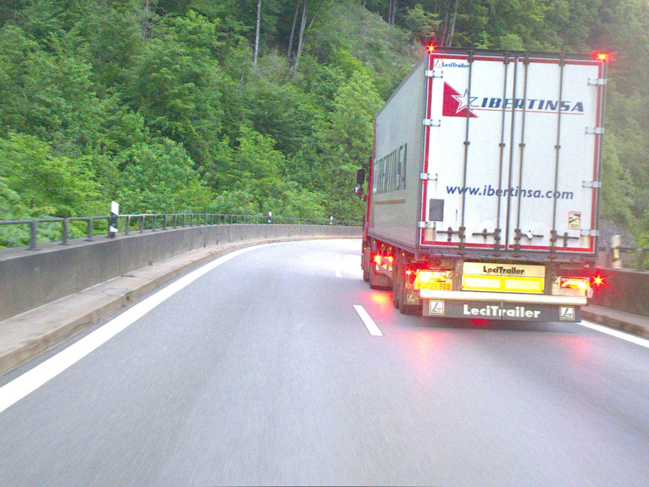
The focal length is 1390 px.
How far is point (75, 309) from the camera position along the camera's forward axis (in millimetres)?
18388

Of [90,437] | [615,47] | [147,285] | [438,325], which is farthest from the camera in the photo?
[147,285]

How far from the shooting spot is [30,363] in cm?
1316

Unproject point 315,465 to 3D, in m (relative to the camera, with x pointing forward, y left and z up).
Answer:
(8.64, 0.06, -1.37)

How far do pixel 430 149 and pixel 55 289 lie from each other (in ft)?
17.5

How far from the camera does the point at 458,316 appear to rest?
61.9 feet

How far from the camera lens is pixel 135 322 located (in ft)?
61.1

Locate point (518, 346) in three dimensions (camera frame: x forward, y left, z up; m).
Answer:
(17.97, -2.51, -1.32)

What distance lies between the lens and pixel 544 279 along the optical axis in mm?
18823

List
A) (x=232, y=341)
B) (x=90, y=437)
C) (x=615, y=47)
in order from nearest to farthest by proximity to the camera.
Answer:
(x=90, y=437) → (x=232, y=341) → (x=615, y=47)

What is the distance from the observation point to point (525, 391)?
12722 mm

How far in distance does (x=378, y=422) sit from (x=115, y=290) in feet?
40.4

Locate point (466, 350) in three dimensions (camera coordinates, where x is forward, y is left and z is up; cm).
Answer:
(1687, -172, -128)

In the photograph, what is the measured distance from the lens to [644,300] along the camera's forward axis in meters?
23.2

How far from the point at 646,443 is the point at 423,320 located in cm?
1189

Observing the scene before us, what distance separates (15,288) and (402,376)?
15.5ft

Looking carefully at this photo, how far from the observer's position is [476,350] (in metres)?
16.9

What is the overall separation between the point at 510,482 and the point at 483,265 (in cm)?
1416

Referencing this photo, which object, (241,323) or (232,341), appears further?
(241,323)

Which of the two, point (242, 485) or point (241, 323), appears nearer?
point (242, 485)

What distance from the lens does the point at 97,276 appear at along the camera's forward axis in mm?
21549

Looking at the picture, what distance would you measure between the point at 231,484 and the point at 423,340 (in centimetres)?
1015

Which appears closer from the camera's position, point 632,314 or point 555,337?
point 555,337
